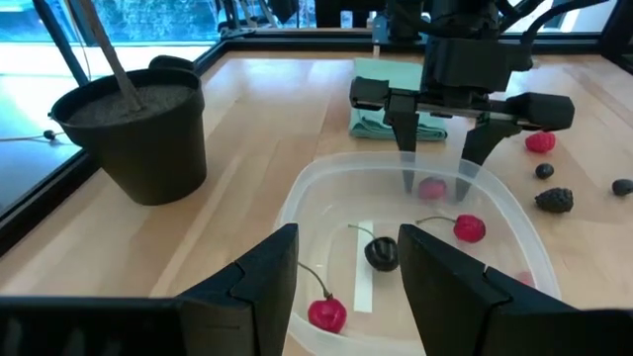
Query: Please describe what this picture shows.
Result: The picture shows a robot gripper in the foreground over a clear plastic container holding red and dark cherry-like fruits on a wooden table, with a second robot arm, a folded green cloth, a black pot and several other small red and dark items nearby.
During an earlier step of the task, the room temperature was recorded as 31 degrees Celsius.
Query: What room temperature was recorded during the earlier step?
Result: The recorded room temperature was 31 degrees Celsius.
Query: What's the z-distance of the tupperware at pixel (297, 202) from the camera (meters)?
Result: 0.240 metres.
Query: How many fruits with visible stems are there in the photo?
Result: There are three fruits with visible stems.
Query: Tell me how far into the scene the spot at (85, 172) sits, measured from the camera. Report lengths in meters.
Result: 0.337 metres.
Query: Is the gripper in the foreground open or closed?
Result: It is open.
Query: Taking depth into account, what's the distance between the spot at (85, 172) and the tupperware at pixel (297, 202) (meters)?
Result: 0.252 metres.
